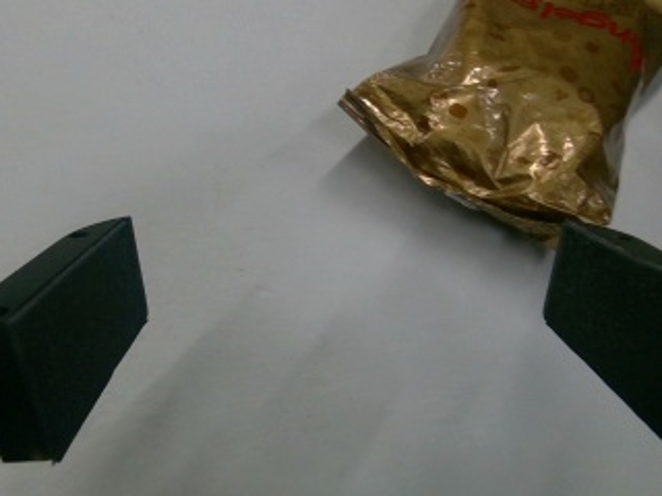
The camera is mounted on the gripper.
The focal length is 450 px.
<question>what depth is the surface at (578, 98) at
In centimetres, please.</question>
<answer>14.8 centimetres</answer>
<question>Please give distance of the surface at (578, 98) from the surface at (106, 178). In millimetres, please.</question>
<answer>160 millimetres</answer>
